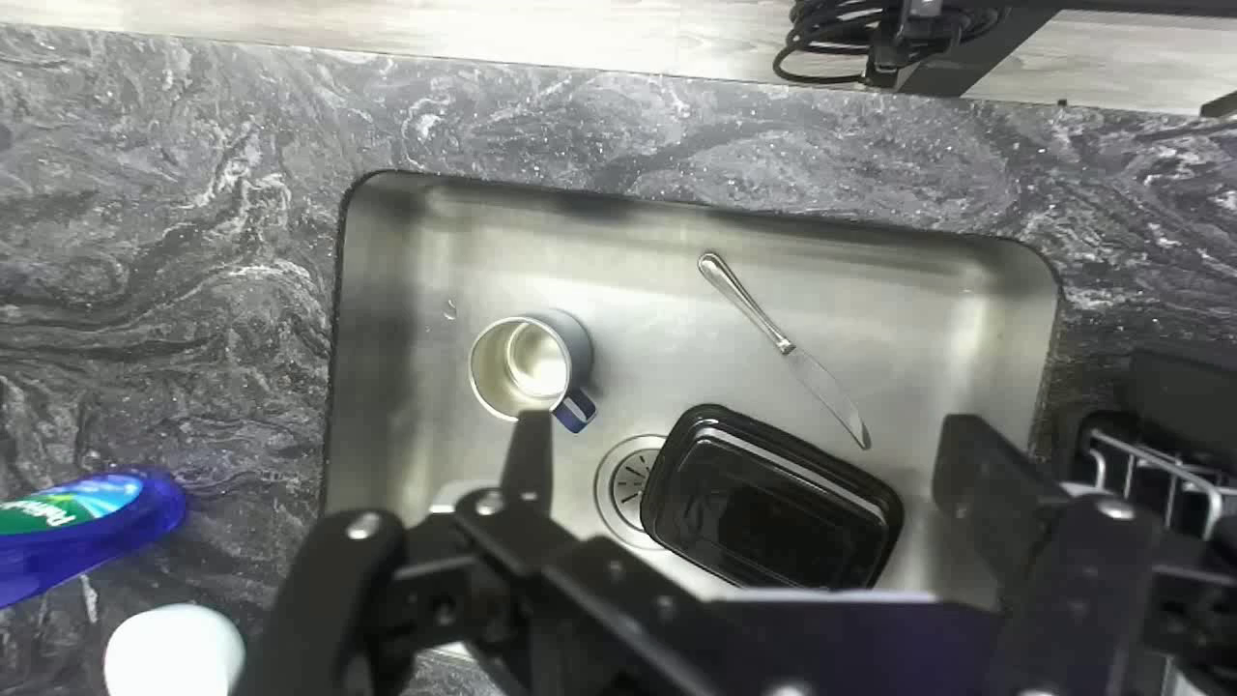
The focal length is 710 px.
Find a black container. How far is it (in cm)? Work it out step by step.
Location: (762, 508)
Endpoints: (657, 457), (881, 568)
Size in pixels = √((881 − 657)² + (568 − 457)²) = 250 px
Physical size ≈ 21.9 cm
Depth = focal length × physical size / size in pixels = 710 × 21.9 / 250 = 62.2 cm
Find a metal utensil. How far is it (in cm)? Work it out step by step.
Location: (809, 370)
Endpoints: (701, 254), (869, 436)
Size in pixels = √((869 − 701)² + (436 − 254)²) = 248 px
Physical size ≈ 22.3 cm
Depth = focal length × physical size / size in pixels = 710 × 22.3 / 248 = 63.8 cm
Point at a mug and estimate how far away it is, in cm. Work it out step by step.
Location: (530, 359)
Endpoints: (469, 377), (590, 369)
Size in pixels = √((590 − 469)² + (377 − 369)²) = 121 px
Physical size ≈ 11.5 cm
Depth = focal length × physical size / size in pixels = 710 × 11.5 / 121 = 67.5 cm
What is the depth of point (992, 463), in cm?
13.9
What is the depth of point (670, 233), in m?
0.65
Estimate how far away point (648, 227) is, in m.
0.65
